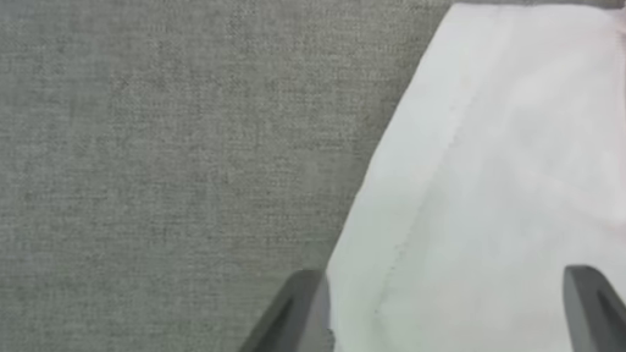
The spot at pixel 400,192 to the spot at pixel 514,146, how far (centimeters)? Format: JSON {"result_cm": 3.2}
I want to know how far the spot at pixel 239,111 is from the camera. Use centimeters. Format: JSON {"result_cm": 17.5}
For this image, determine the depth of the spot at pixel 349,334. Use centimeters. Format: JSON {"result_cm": 15.8}
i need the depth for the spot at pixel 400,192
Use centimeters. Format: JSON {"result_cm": 15.7}
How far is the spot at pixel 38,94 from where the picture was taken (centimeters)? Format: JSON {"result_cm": 18.1}
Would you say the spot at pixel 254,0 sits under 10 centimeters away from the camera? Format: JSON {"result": false}
